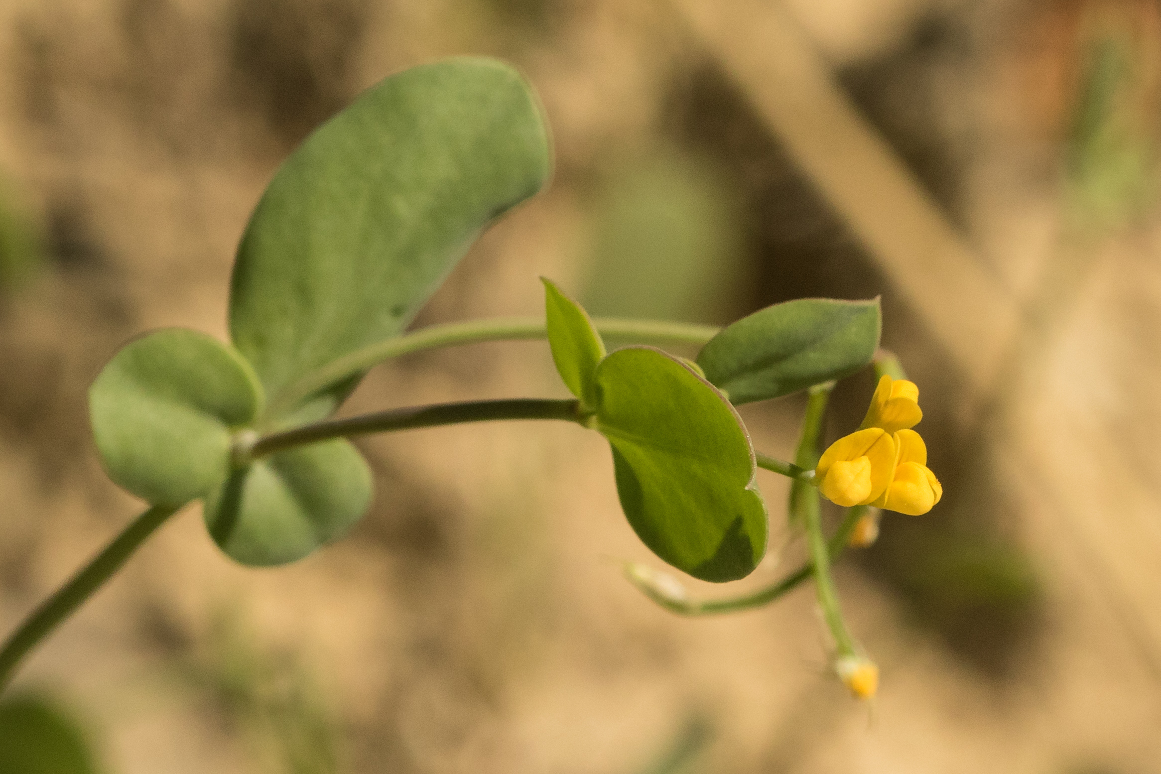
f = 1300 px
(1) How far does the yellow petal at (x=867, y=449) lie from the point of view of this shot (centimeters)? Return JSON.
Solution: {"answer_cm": 6.5}
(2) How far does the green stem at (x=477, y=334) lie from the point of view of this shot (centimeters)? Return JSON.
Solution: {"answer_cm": 8.0}
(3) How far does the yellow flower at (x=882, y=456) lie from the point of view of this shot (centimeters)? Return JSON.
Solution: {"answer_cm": 6.5}
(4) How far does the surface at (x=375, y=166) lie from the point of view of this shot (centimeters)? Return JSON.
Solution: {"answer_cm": 8.8}
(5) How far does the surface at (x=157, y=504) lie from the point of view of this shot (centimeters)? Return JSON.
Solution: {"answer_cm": 7.9}
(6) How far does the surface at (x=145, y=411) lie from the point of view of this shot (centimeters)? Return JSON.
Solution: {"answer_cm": 8.0}
